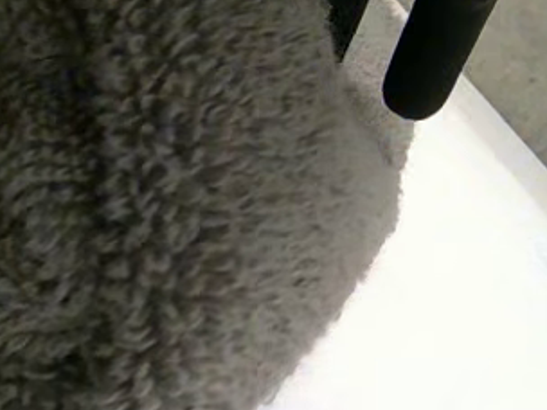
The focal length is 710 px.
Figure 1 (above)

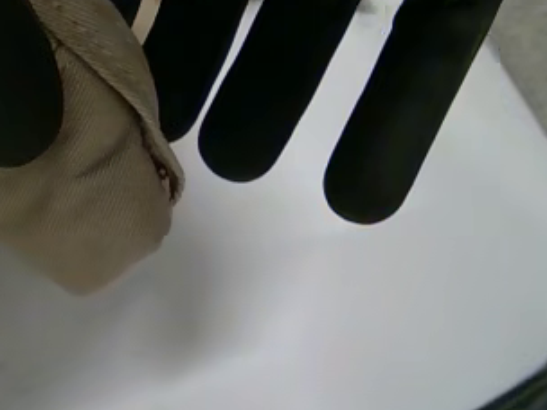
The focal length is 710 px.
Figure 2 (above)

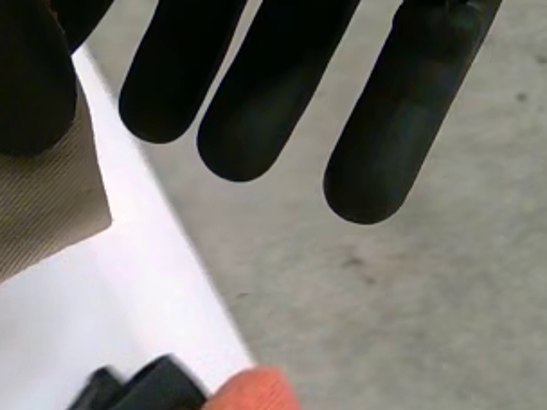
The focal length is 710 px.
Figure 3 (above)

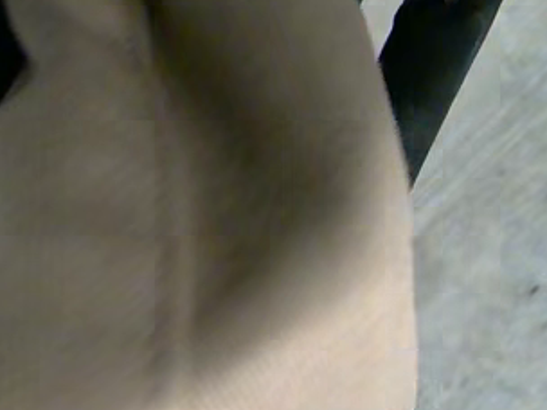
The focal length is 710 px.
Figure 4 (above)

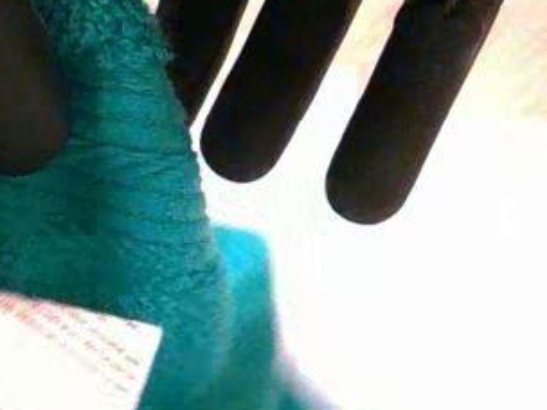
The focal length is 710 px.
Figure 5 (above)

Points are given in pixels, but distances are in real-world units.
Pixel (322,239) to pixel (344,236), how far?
The actual distance between pixel (322,239) and pixel (344,236) is close to 1.3 cm.
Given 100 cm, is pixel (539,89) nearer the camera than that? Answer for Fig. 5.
yes
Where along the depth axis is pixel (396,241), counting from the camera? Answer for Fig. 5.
The estimated depth of pixel (396,241) from the camera is 36.4 cm.
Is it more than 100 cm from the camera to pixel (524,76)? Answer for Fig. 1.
no
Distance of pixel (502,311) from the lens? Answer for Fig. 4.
The camera is separated from pixel (502,311) by 58.3 cm.
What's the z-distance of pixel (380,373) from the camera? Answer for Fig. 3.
Pixel (380,373) lies at roughly 56.7 cm from the camera.
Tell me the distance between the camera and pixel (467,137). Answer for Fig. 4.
In camera coordinates, pixel (467,137) has a depth of 61.5 cm.
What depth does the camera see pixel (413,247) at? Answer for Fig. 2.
Along the camera's viewing axis, pixel (413,247) is 28.8 cm out.
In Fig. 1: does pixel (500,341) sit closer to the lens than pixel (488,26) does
yes
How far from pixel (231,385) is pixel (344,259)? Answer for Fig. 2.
From pixel (344,259) to pixel (231,385) it is 8.2 cm.
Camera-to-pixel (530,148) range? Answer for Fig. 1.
From the lens, pixel (530,148) is about 65.1 cm away.
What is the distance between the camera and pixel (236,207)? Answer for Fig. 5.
The image puts pixel (236,207) at a depth of 40.4 cm.
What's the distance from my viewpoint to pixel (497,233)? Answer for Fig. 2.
The image puts pixel (497,233) at a depth of 37.4 cm.
